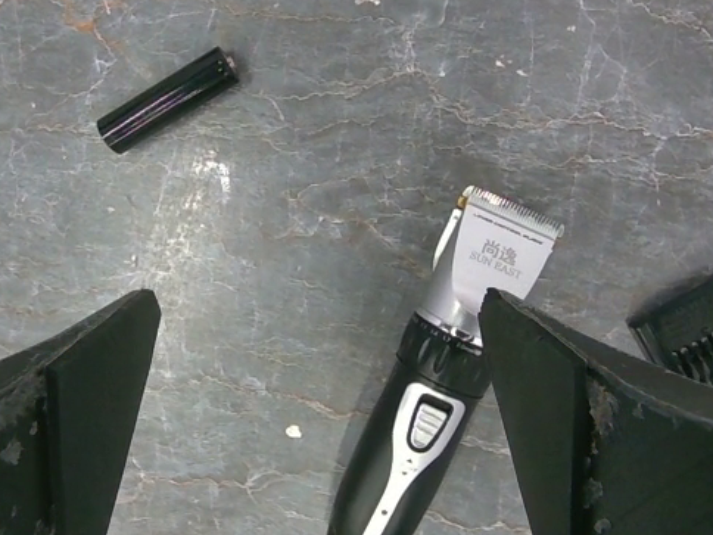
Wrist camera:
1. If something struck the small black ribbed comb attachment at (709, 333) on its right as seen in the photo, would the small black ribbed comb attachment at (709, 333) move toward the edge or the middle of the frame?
The middle.
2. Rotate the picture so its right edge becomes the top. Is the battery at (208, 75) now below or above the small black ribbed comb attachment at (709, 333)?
Below.
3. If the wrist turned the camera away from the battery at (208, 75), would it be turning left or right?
Right.
